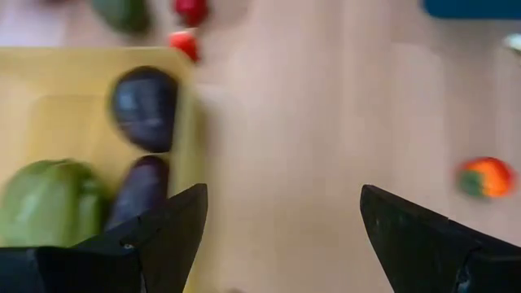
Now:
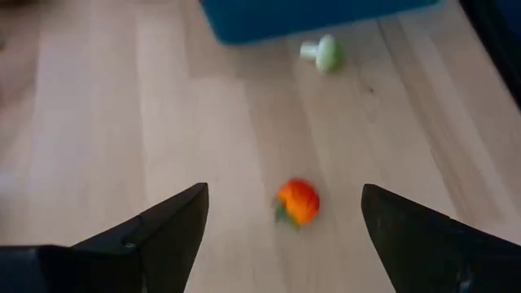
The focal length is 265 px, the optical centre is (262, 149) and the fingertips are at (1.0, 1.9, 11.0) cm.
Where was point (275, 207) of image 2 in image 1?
[459, 180]
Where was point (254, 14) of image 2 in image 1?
out of view
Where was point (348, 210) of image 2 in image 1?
out of view
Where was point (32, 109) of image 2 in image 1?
[245, 35]
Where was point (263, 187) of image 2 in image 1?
[447, 159]
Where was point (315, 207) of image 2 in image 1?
[508, 182]
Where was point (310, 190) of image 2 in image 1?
[504, 168]
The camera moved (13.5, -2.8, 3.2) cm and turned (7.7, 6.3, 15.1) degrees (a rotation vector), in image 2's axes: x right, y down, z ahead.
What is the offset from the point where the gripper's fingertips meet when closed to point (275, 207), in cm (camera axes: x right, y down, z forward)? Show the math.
Same point in image 1: (459, 180)
Lens distortion: small
With the camera's turn undone = (459, 180) rotated by (-7.7, -6.3, -15.1) degrees = (425, 167)
Disparity in x = 425 - 275 = 150 px
Pixels from centre = 425 - 262 = 163 px
Depth = (focal length × move right - pixels from centre × move ahead) / disparity = (265 × 13.5 - 163 × 3.2) / 150 = (3577.5 - 521.6) / 150 = 3055.9 / 150 = 20.4 cm
Right of the camera = (x - centre x) × depth / focal length = (275 - 262) × 20.4 / 265 = 1.0 cm
Down from the camera = (y - centre y) × depth / focal length = (207 - 149) × 20.4 / 265 = 4.5 cm
From the fingertips = (right, down, depth) - fingertips = (1.0, 4.5, 20.4) - (1.0, 1.9, 11.0) = (0.0, 2.6, 9.4) cm
If I closed now, would that point be between the fingertips? no
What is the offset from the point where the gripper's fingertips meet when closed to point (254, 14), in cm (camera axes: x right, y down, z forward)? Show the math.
Same point in image 1: out of view, so can't triangulate
Estimated depth ≈ 22.0 cm
Right of the camera ≈ -0.7 cm
Down from the camera ≈ -11.4 cm
From the fingertips = (right, down, depth) - fingertips = (-0.7, -11.4, 22.0) - (1.0, 1.9, 11.0) = (-1.7, -13.3, 11.0) cm
If I closed now, would that point be between the fingertips? no
